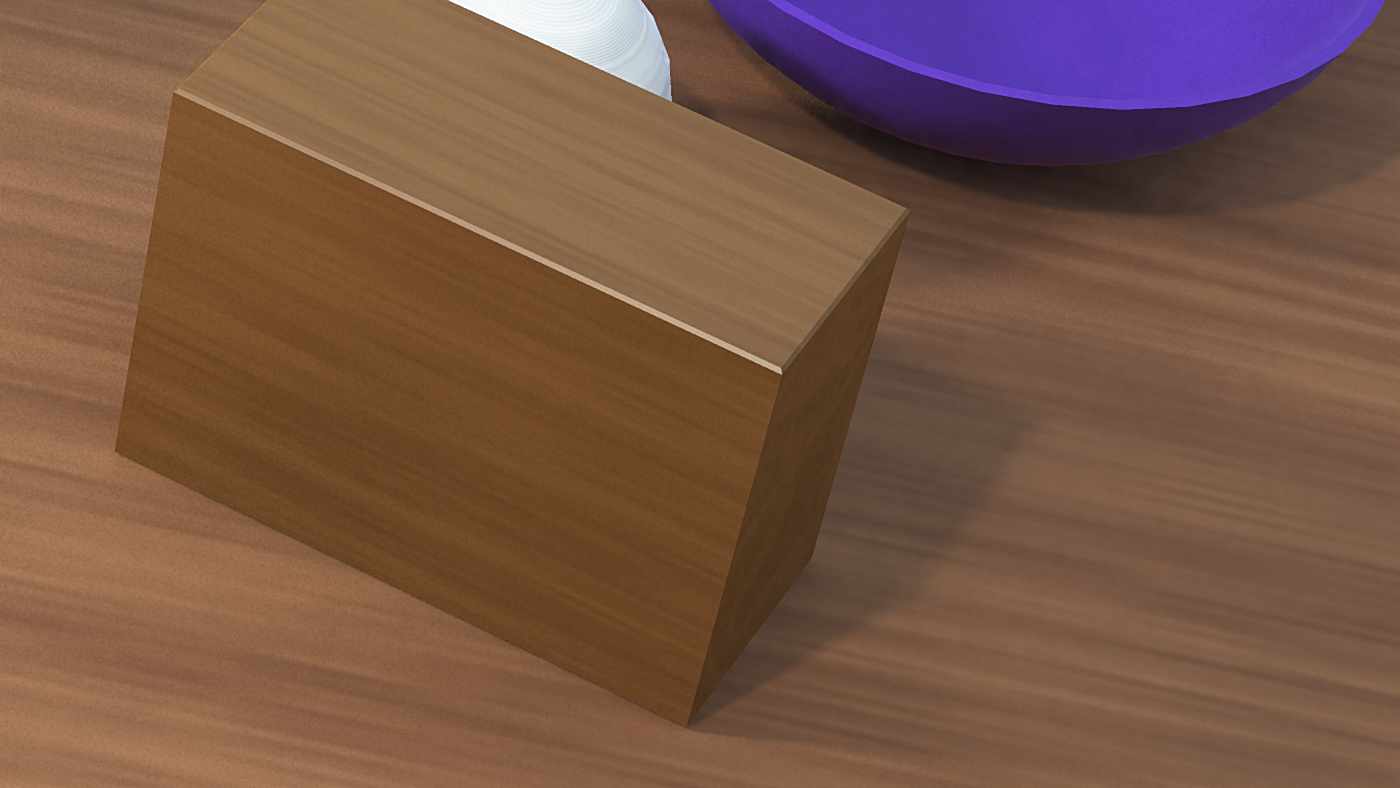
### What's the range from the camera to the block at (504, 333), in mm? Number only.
888

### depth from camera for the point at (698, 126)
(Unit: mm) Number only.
911

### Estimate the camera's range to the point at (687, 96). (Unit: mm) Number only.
1058

